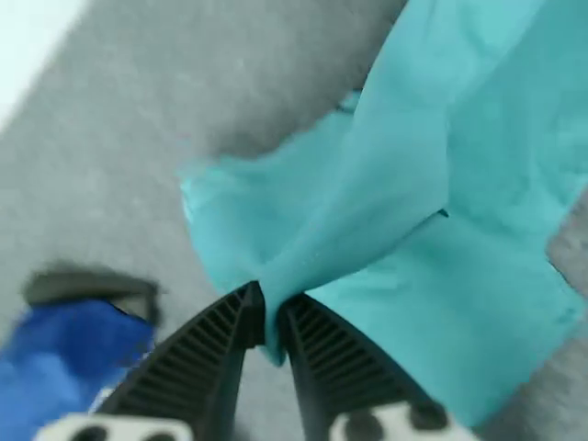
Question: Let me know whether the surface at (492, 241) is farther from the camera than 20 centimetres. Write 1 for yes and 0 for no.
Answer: 1

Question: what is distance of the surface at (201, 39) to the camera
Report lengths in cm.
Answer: Approximately 33.2 centimetres.

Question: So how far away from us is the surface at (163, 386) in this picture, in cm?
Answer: That's 8.6 centimetres.

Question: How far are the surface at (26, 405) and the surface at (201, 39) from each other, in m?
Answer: Best guess: 0.287 metres.

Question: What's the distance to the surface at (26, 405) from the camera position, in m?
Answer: Roughly 0.260 metres.

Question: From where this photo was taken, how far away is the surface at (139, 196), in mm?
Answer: Maybe 342 millimetres.

